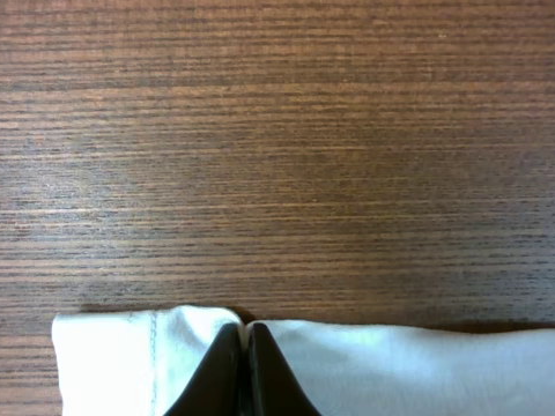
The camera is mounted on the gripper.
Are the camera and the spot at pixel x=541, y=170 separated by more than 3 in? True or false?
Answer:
True
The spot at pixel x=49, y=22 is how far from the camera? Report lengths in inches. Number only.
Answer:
4.0
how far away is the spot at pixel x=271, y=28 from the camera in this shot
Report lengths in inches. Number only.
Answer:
4.2
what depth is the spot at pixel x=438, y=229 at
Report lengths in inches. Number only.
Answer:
4.2
